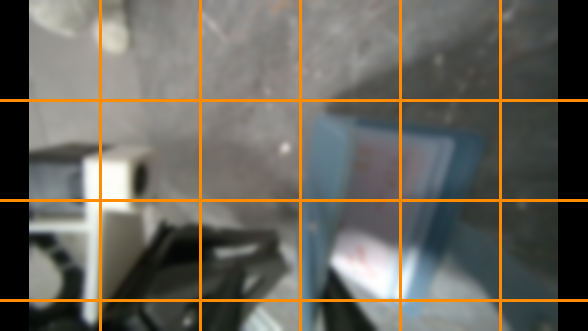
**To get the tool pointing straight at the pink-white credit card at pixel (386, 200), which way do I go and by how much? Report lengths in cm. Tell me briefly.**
Just 6.2 centimeters to the right and 2.3 centimeters up.

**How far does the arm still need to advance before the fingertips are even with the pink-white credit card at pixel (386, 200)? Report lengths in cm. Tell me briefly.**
Around 2.5 centimeters forward.

